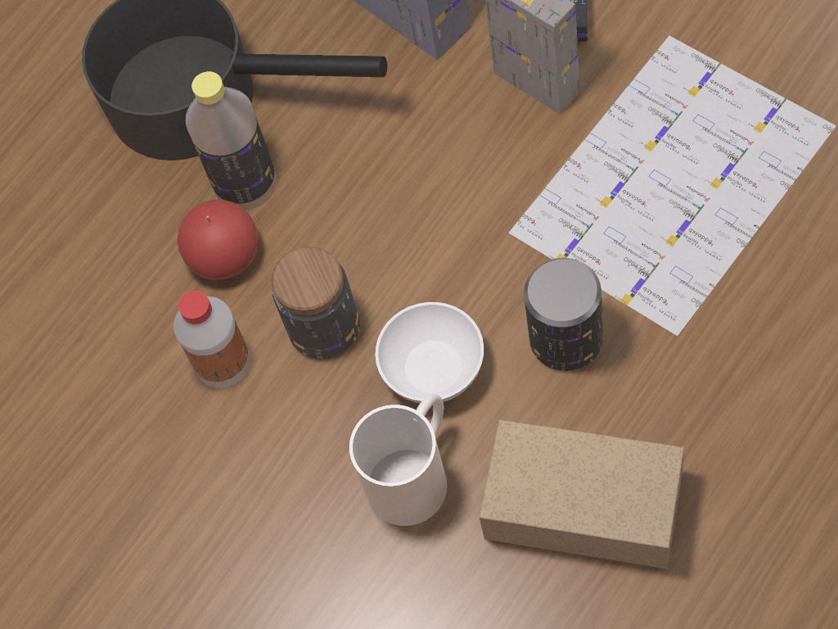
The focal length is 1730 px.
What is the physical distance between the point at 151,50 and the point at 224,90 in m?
0.269

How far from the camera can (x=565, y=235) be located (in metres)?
1.795

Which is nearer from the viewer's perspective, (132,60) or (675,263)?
(675,263)

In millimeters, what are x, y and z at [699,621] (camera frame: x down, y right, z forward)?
(284, 260, 1601)

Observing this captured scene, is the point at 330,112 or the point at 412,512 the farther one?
the point at 330,112

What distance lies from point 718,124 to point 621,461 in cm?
42.5

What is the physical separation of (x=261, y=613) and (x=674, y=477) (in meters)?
0.413

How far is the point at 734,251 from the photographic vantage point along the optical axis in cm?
176.6

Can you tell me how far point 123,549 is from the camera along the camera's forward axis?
5.564 ft

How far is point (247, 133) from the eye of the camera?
5.717 ft

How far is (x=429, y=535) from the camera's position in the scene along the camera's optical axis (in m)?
1.667

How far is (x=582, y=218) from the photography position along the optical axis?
1.802 m

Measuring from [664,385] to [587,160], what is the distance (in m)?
0.271

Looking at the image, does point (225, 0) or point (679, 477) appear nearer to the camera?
point (679, 477)

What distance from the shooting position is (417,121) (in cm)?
187.8

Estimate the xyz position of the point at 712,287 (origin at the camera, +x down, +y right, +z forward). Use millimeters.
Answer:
(-27, 297, 1750)

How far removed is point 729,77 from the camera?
1.858 metres
